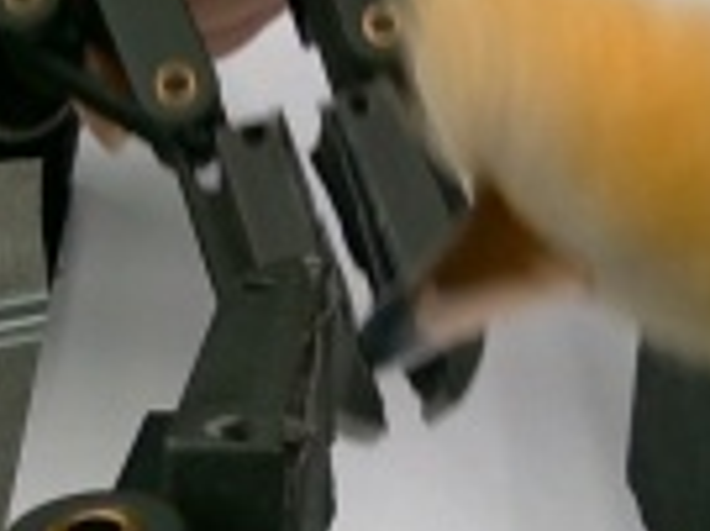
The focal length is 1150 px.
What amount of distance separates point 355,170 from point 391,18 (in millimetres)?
22

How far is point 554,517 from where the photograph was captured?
0.26 meters

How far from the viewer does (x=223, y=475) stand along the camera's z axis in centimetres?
7.3

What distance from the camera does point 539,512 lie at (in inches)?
10.37

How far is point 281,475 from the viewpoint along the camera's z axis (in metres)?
0.07

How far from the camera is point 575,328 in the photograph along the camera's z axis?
0.30 m

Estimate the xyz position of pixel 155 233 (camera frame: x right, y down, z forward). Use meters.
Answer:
(-0.064, -0.010, 0.369)

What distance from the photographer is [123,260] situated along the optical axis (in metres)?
0.36

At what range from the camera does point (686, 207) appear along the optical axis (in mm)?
77

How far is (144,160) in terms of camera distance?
0.40 meters

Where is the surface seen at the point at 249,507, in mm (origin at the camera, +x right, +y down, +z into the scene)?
(-7, 15, 73)

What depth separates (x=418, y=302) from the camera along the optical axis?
0.13m

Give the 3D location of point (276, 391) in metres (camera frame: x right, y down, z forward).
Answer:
(-0.006, 0.009, 0.081)
